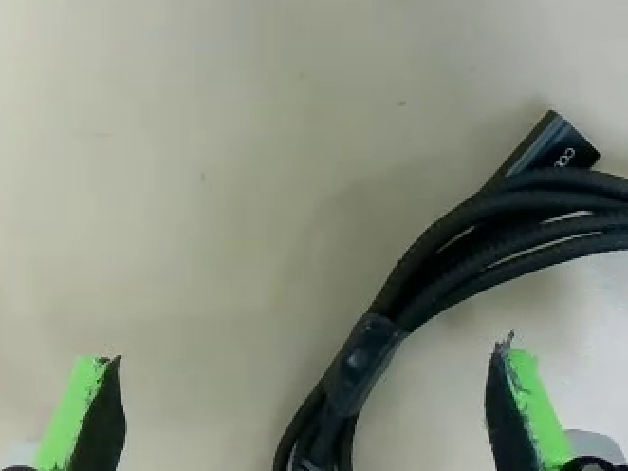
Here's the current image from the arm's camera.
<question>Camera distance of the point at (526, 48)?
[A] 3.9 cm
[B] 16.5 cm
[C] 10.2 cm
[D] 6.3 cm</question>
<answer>B</answer>
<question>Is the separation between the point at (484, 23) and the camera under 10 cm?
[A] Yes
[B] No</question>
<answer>B</answer>
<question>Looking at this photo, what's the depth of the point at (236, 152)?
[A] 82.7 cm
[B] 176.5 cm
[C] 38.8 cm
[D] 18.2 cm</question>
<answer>D</answer>
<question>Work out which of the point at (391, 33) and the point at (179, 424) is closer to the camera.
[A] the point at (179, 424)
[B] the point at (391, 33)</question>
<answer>B</answer>
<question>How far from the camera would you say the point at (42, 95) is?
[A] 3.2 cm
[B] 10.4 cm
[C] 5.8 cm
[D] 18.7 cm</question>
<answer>D</answer>
